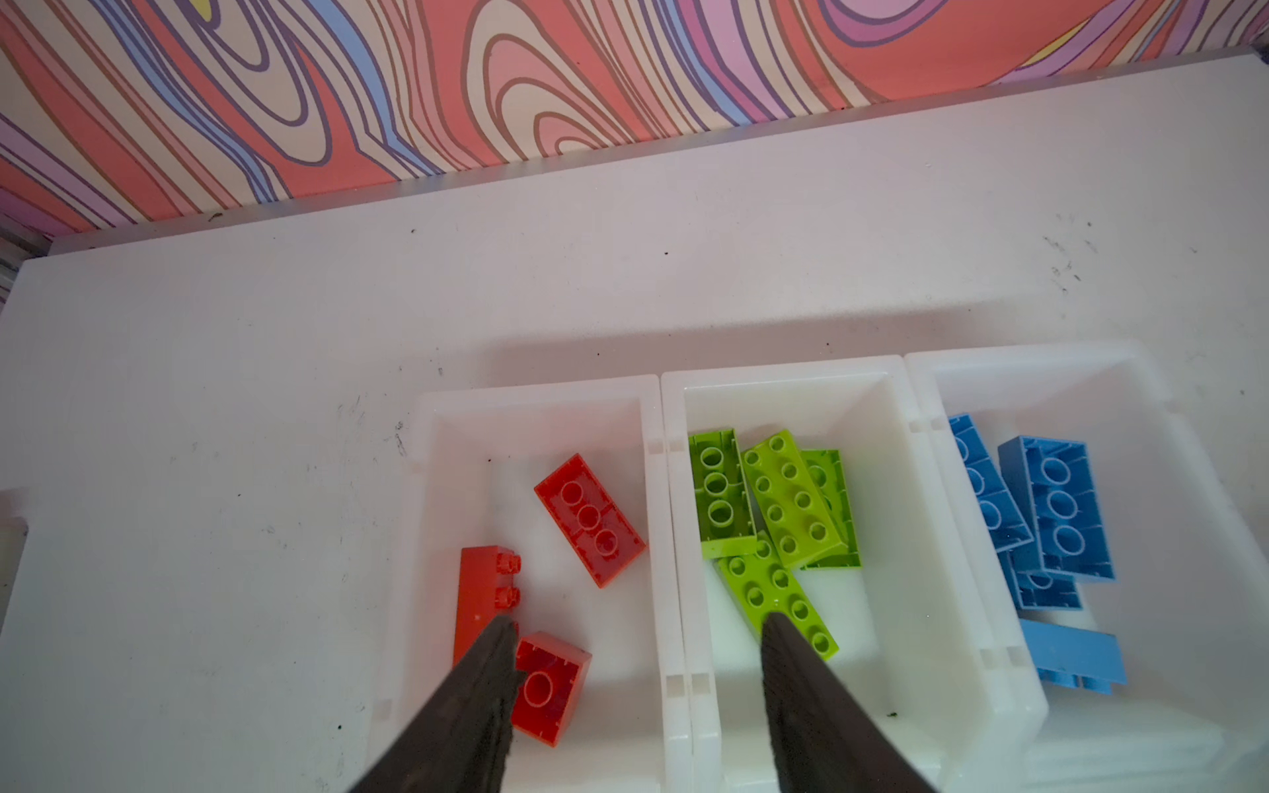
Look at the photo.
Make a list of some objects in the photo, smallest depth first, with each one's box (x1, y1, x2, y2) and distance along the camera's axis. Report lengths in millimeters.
red toy brick: [512, 632, 592, 747]; 204 mm
white plastic bin: [662, 356, 1042, 793]; 205 mm
blue toy brick: [1020, 619, 1127, 695]; 209 mm
blue toy brick: [950, 414, 1033, 552]; 223 mm
red toy brick: [453, 546, 521, 665]; 225 mm
blue toy brick: [999, 436, 1115, 581]; 226 mm
blue toy brick: [997, 551, 1082, 611]; 233 mm
green toy brick: [689, 430, 757, 559]; 233 mm
green toy brick: [715, 531, 839, 660]; 234 mm
green toy brick: [742, 430, 845, 569]; 234 mm
red toy brick: [535, 455, 646, 588]; 245 mm
white plastic bin: [368, 375, 692, 793]; 265 mm
green toy brick: [802, 449, 862, 569]; 268 mm

